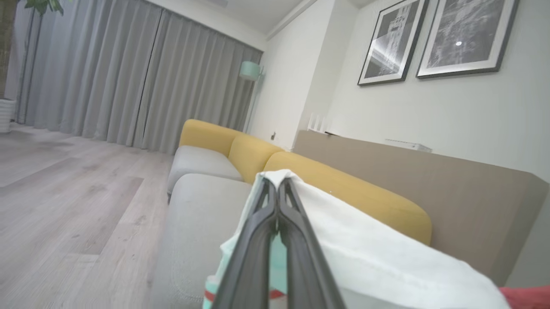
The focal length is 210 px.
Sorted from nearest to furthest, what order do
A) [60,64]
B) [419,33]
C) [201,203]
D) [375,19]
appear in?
[201,203] < [419,33] < [375,19] < [60,64]

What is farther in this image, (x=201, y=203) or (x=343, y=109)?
(x=343, y=109)

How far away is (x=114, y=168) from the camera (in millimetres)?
2043

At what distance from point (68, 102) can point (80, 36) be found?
0.87 m

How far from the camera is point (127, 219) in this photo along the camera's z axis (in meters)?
1.29

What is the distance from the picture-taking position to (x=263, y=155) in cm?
175.6

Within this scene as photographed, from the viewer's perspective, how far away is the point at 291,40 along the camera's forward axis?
2507 mm

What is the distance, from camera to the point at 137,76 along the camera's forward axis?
2905mm

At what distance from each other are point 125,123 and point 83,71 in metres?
0.81

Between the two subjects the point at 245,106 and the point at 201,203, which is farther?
the point at 245,106

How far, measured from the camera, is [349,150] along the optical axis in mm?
1328

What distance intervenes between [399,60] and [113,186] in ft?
7.75

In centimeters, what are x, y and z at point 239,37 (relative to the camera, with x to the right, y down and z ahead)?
(-57.4, -201.8, 329.7)

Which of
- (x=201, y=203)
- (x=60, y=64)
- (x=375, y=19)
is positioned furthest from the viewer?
(x=60, y=64)

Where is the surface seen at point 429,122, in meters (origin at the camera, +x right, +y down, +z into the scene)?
(0.874, -0.239, 1.177)

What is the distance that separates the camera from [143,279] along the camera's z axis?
2.945 feet

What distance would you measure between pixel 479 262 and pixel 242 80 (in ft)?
11.64

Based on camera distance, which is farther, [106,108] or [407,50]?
[106,108]

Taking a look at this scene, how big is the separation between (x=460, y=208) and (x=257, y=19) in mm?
3446

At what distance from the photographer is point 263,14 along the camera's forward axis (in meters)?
2.93

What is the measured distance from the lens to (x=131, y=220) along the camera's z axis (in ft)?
4.22

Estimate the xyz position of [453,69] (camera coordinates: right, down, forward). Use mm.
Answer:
(954, -509, 1088)

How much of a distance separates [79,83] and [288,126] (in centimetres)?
289.7
